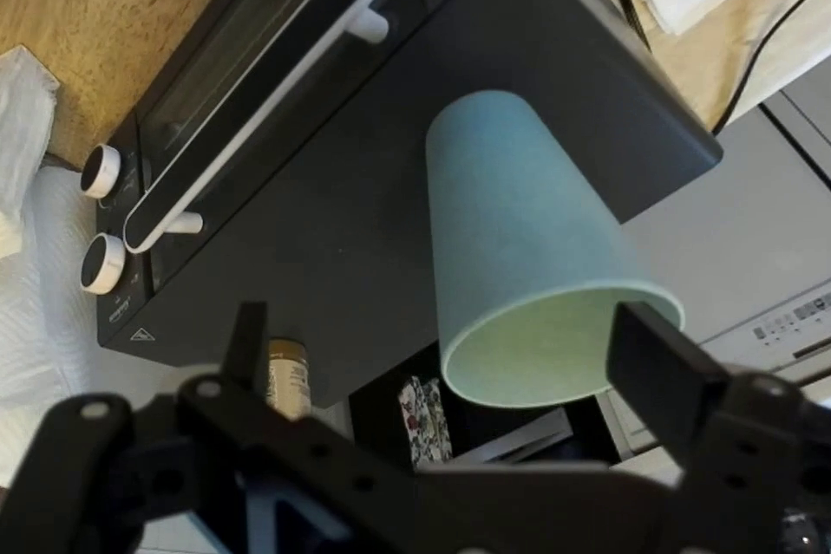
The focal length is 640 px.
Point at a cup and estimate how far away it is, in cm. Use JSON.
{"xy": [526, 233], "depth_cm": 23.2}
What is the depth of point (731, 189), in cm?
153.5
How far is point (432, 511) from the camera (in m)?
0.076
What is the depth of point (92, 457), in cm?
9.5
